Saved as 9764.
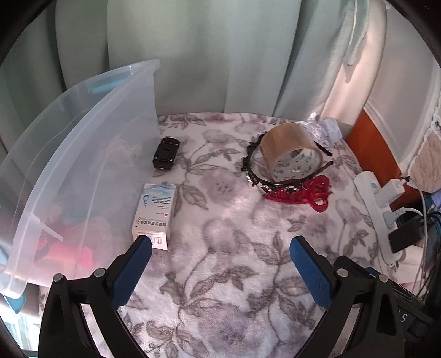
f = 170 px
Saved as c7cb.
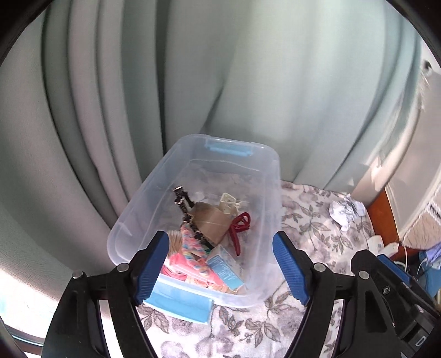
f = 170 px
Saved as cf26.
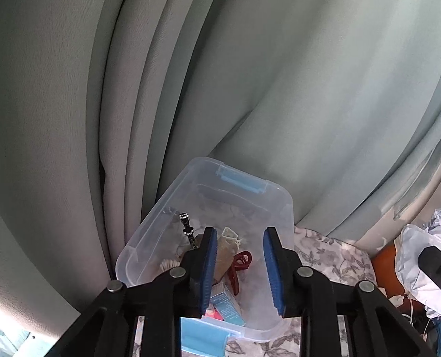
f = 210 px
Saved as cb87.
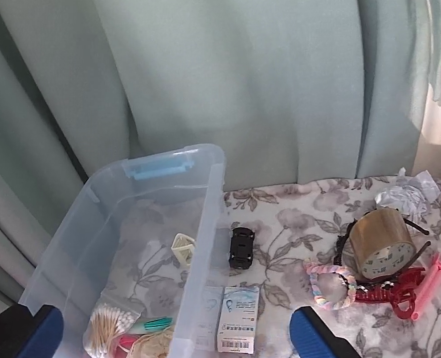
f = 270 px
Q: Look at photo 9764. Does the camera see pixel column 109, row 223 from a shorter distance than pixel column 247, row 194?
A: yep
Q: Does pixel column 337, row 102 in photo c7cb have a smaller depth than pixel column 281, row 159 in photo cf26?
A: yep
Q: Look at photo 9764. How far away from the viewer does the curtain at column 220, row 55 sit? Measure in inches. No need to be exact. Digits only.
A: 9
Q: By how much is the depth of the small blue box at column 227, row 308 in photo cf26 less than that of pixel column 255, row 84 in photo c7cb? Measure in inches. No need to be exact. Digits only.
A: 2
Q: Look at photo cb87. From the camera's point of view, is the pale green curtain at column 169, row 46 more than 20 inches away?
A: nope
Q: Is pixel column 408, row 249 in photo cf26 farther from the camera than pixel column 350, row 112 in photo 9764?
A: yep
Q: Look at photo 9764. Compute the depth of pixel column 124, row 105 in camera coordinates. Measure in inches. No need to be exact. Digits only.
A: 5
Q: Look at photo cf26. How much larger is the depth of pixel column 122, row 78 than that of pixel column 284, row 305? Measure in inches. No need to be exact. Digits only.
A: 4
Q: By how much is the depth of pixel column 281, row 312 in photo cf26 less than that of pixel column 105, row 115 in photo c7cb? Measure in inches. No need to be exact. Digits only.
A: 5
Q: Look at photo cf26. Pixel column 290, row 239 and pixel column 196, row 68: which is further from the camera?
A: pixel column 196, row 68
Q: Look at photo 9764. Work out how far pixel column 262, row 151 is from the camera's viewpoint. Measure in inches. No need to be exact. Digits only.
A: 10
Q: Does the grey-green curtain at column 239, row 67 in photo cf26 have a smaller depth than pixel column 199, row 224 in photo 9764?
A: nope
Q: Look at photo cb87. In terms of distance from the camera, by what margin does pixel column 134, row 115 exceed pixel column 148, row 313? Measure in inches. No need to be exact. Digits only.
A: 3
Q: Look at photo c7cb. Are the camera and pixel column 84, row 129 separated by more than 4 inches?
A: yep
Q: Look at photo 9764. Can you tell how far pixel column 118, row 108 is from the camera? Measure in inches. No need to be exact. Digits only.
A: 5
